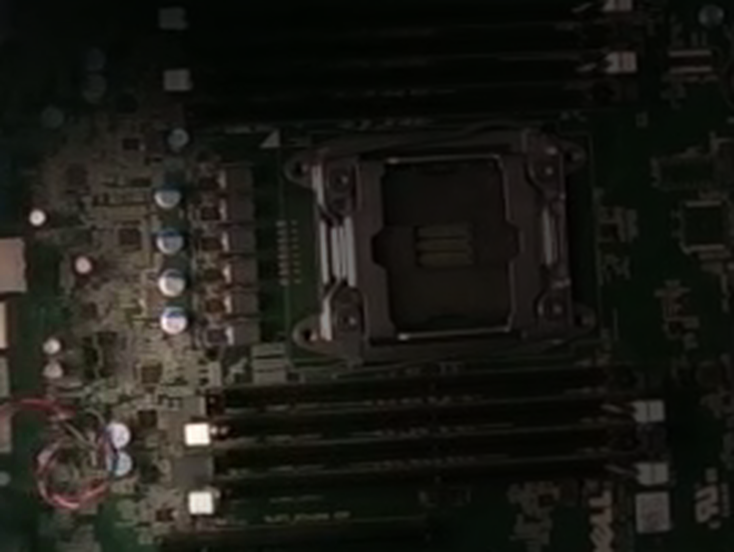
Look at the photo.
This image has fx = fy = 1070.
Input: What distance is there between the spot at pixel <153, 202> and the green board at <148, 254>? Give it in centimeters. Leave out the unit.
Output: 1.7
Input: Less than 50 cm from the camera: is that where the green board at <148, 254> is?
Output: Yep
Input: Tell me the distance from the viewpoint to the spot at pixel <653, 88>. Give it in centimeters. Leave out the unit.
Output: 38.6
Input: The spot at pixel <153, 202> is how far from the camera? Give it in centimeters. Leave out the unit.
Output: 35.4
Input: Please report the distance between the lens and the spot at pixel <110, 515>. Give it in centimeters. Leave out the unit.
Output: 35.5
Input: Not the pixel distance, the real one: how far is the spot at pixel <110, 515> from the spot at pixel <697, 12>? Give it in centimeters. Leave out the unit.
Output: 26.6
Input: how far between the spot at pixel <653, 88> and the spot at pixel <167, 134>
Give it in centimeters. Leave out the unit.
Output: 16.9
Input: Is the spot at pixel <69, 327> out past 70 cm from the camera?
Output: Nope
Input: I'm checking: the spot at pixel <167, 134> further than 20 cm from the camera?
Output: Yep
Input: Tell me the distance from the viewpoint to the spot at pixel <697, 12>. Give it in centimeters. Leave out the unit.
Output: 38.8
